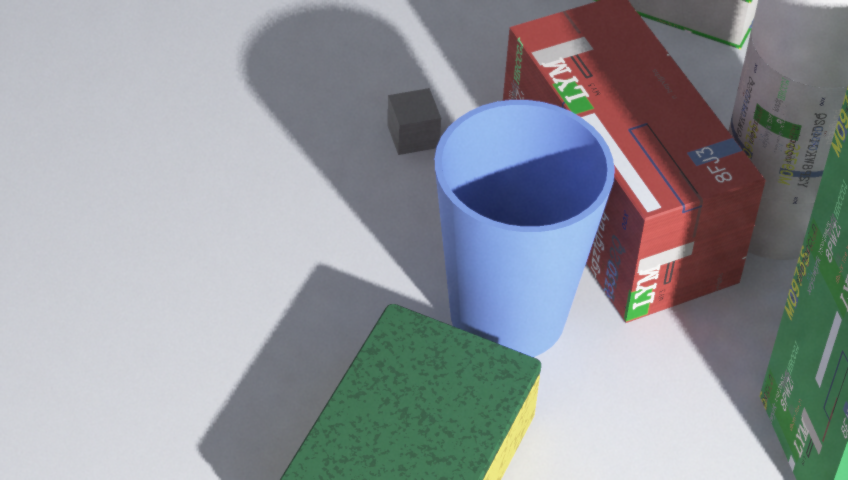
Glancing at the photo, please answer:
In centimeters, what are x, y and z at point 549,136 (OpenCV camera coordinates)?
(5.5, -4.5, 84.1)

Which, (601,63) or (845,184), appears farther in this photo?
(601,63)

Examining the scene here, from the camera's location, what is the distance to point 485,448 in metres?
0.792

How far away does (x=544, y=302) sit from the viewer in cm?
83.4

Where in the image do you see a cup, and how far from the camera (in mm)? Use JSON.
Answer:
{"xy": [524, 188], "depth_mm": 865}

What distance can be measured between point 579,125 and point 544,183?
42 millimetres

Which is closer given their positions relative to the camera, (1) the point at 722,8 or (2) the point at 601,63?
(2) the point at 601,63

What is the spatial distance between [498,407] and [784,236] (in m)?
0.183

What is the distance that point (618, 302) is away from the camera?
886mm

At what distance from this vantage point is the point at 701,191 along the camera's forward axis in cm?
84.3

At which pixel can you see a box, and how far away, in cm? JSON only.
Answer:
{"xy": [657, 152], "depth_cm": 85.7}

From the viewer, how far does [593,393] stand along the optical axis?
86.0cm

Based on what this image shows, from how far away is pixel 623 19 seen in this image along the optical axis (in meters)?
0.912

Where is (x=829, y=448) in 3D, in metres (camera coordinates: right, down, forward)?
(0.166, 0.085, 0.790)

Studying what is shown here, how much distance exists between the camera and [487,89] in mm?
982

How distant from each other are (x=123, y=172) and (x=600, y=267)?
0.236 m

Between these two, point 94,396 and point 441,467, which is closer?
point 441,467

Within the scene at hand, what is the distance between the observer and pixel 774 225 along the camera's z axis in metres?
0.898

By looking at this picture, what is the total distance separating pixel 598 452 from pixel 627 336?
66 mm
